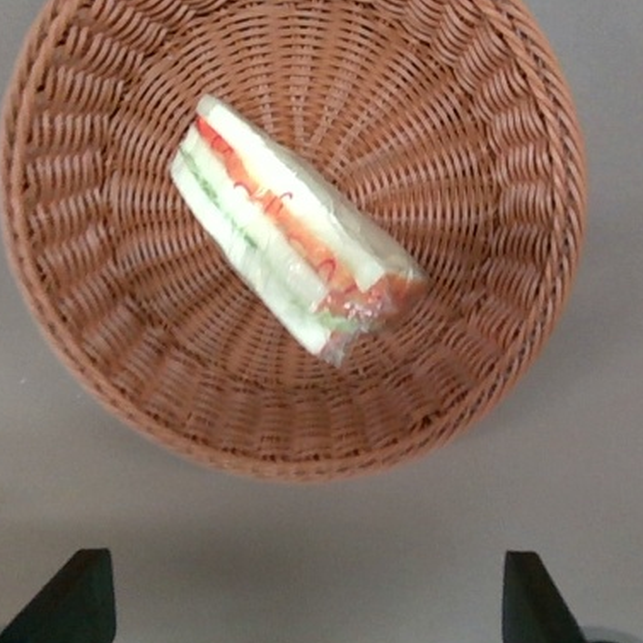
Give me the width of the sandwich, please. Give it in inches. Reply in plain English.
roughly 2.2 inches
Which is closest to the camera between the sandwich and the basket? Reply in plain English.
The sandwich, it seems.
